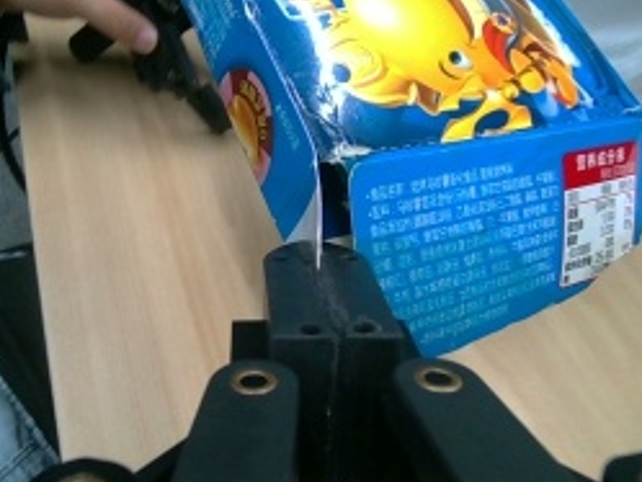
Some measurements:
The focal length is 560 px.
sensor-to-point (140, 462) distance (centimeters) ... 27.3
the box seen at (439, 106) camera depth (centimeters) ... 14.0
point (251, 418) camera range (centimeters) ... 6.3
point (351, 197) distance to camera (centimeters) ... 11.3
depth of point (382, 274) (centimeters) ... 12.4
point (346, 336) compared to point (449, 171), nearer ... point (346, 336)
